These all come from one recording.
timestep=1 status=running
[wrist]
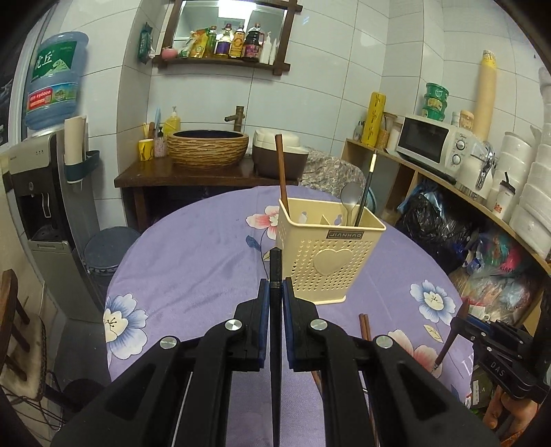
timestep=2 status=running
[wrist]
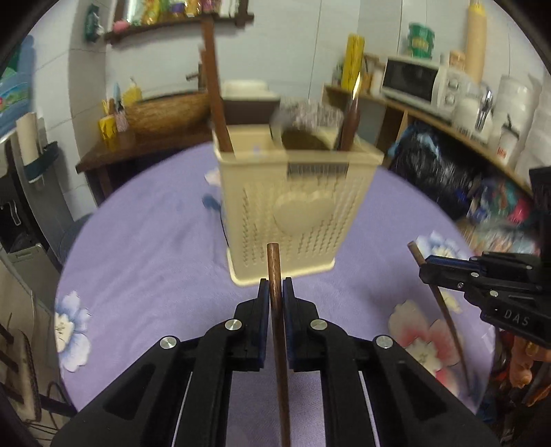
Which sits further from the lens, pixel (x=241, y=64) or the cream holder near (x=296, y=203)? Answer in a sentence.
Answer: Pixel (x=241, y=64), it's more distant.
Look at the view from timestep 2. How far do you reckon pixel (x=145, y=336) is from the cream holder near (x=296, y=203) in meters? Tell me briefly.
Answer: approx 0.203 m
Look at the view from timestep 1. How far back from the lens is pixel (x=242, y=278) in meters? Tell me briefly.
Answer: Approximately 0.350 m.
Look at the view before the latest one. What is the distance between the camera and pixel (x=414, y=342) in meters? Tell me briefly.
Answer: Depth: 0.269 m.
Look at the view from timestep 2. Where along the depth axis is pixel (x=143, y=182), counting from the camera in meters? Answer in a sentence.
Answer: Pixel (x=143, y=182) sits about 0.375 m away.
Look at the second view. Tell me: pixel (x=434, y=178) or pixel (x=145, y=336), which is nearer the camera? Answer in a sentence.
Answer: Pretty sure it's pixel (x=145, y=336).
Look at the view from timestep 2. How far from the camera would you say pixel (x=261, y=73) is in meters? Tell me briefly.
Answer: Roughly 0.921 m from the viewpoint.
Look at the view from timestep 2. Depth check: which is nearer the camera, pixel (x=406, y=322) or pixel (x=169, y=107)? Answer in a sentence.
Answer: Pixel (x=406, y=322) is closer to the camera.
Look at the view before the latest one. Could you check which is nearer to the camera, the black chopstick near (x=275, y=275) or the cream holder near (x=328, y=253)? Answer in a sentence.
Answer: The black chopstick is the nearer one.
